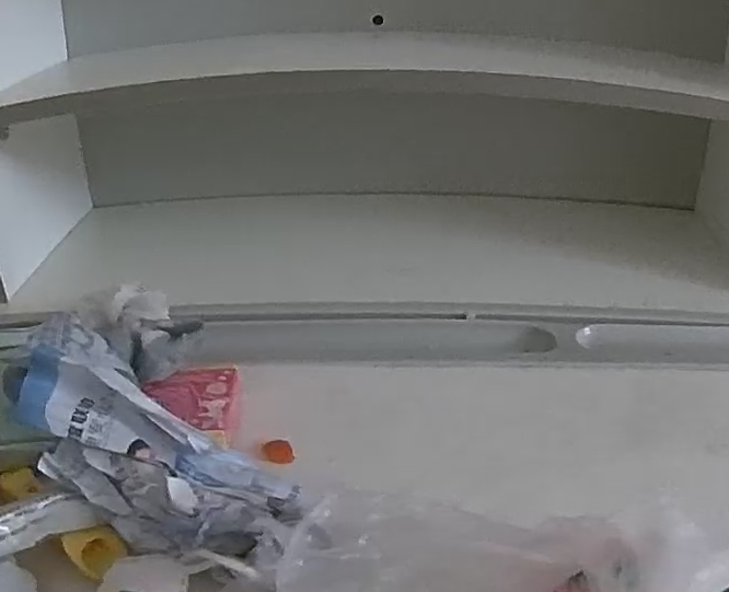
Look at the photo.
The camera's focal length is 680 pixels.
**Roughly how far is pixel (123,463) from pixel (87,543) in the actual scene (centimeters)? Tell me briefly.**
Straight line: 4 centimeters.

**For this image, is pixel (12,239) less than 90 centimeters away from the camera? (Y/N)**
Y

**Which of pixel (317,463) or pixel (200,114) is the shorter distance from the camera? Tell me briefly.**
I'd say pixel (317,463).

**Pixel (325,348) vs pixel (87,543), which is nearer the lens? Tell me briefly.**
That's pixel (87,543).

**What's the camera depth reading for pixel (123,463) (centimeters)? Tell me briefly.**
Roughly 20 centimeters.

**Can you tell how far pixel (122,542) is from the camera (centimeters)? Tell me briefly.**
About 21 centimeters.

